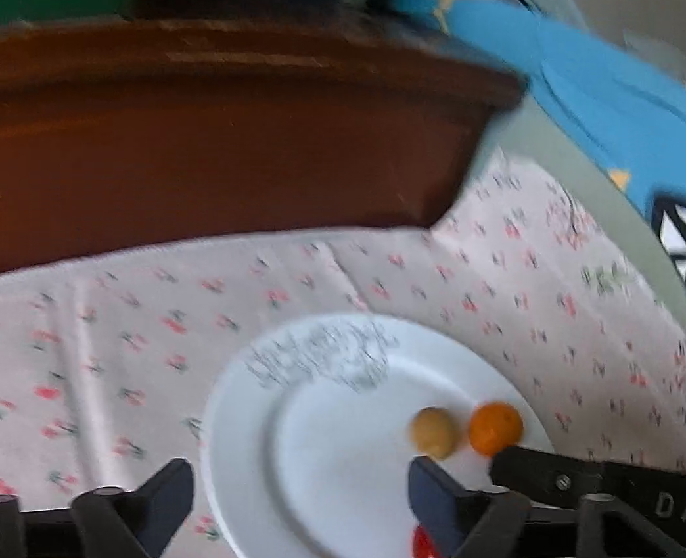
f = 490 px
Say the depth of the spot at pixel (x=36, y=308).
264 millimetres
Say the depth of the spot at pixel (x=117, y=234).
310 millimetres
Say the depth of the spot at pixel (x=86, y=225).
291 millimetres
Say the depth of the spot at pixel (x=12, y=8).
178 millimetres
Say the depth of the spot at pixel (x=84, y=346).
254 millimetres
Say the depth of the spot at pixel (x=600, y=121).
317 millimetres
